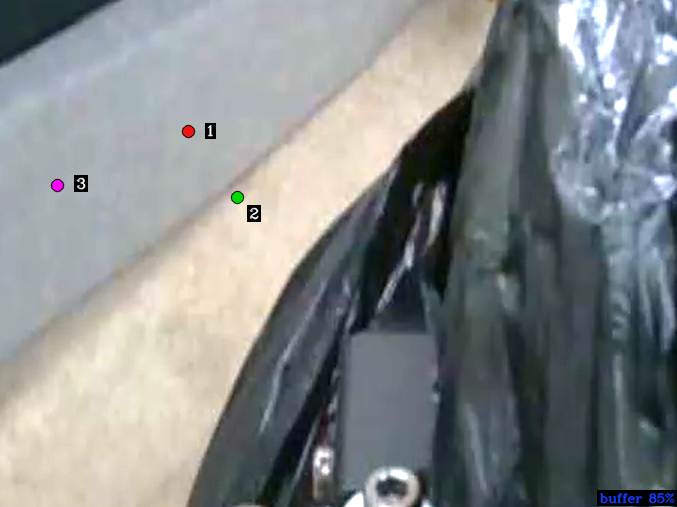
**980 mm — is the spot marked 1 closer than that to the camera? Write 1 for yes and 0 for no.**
1

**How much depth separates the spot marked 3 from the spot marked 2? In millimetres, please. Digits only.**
216

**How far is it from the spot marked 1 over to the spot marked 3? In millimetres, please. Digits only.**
139

